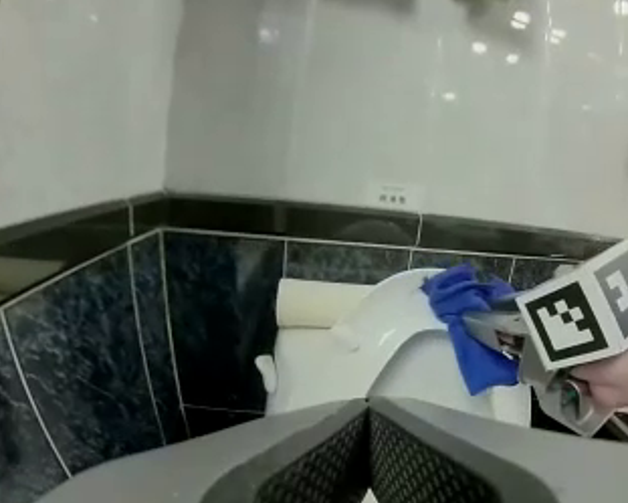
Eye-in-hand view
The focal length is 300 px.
> What's the range from the camera to the cloth at (459, 320) (cm)? Answer in a sentence.
In camera coordinates, the cloth at (459, 320) has a depth of 31.4 centimeters.
> How far apart, point to point, are point (568, 99) and the cloth at (459, 320) (cm)? Answer in a sentence.
Measured in 3D, the distance from point (568, 99) to the cloth at (459, 320) is 53.6 centimeters.
> Tell me how far into the scene point (447, 221) sits, measured from the camera. Measure in cm. Answer in a sentence.
From the viewpoint of this photo, point (447, 221) is 52.1 centimeters away.
> Between point (400, 275) and point (447, 221), what's the distance (cm)? Answer in a sentence.
The actual distance between point (400, 275) and point (447, 221) is close to 23.8 centimeters.
> Judging by depth only, is point (437, 297) nearer to the viewer than point (316, 465)? Write 1 for yes and 0 for no.
0
